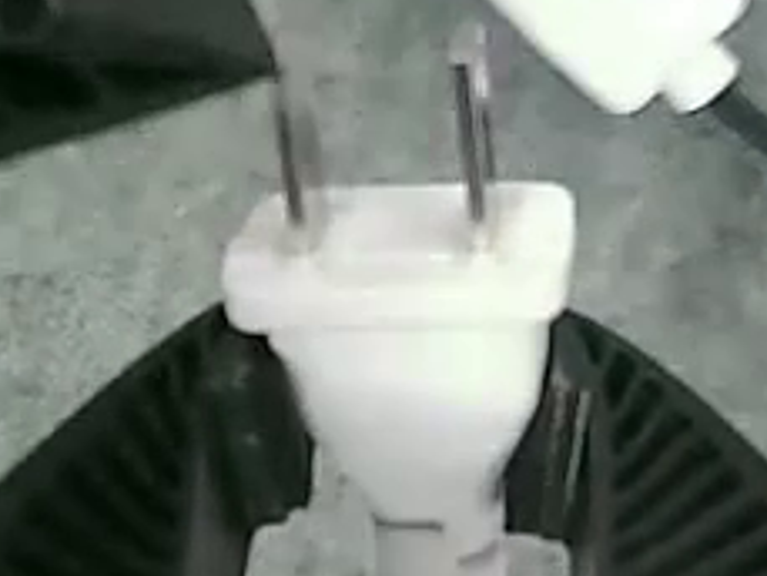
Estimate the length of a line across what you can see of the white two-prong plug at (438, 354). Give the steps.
True size: about 2.3 cm
Opposite edges: (305, 422), (568, 290)
Size in the image = sqrt((568 - 305)^2 + (422 - 290)^2) = 294 px
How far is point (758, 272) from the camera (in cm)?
26.9
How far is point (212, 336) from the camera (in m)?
0.12
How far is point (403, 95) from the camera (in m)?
0.25
